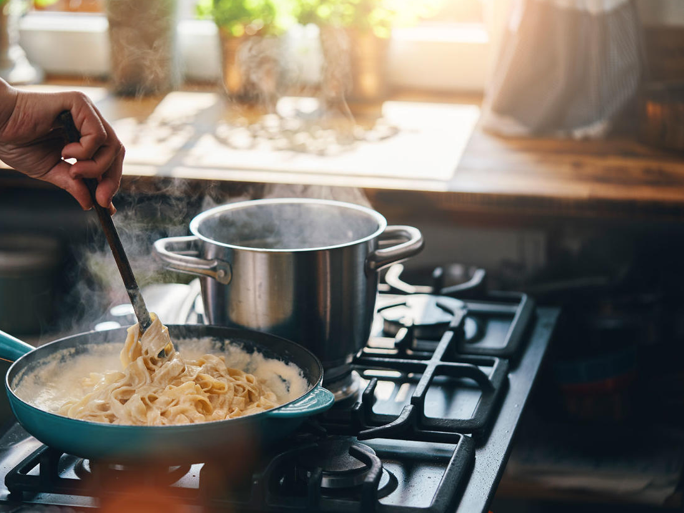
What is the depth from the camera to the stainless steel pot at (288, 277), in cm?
164.0
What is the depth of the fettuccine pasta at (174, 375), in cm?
155.4
